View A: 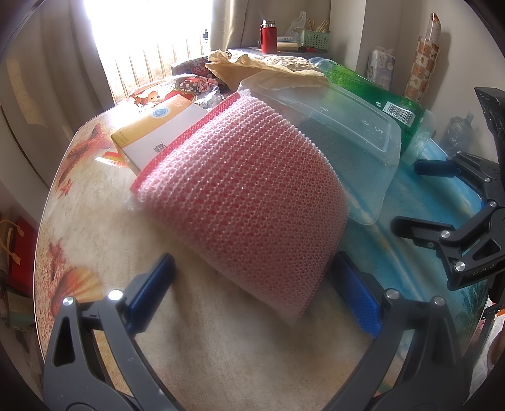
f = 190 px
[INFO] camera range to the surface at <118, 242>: 133 mm
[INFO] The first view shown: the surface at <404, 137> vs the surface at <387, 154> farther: The surface at <404, 137>
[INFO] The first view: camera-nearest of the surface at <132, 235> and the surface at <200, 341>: The surface at <200, 341>
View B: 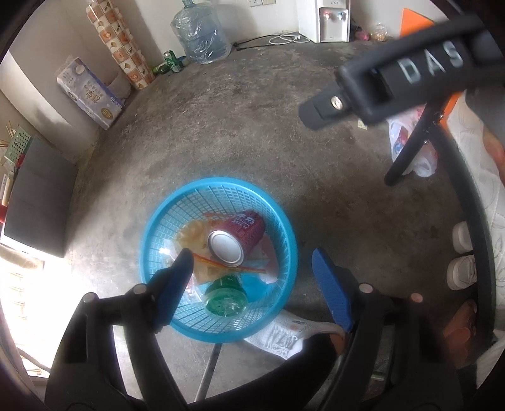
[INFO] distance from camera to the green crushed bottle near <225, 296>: 252 mm
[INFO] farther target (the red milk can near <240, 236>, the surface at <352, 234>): The surface at <352, 234>
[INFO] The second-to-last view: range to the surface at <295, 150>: 85 mm
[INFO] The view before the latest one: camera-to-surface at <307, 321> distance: 97 mm
